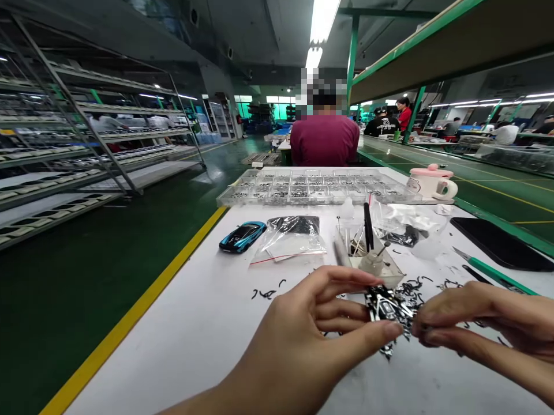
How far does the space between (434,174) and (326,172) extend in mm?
351

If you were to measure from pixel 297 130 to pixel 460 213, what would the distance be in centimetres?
98.4

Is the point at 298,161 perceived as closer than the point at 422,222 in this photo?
No

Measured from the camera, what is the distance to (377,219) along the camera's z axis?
0.316m

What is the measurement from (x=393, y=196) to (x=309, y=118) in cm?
89.6

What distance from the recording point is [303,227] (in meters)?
0.353

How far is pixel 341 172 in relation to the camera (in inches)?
26.41

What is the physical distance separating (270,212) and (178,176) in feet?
10.702

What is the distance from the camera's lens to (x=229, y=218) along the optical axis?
437 millimetres

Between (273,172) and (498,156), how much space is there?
4.469ft

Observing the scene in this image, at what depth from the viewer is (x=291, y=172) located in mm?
682

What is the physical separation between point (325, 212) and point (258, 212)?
0.160 m

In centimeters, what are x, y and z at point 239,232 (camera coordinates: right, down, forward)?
(-6.3, 6.0, 34.3)

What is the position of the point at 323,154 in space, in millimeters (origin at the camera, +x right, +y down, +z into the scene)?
(273, -413, 1042)

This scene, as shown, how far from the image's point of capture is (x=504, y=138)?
11.596ft

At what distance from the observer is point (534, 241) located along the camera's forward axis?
0.269 metres

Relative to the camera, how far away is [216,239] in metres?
0.363

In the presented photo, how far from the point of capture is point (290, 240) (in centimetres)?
32.7

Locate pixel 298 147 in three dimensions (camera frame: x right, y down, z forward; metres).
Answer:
(0.133, -0.491, 1.126)
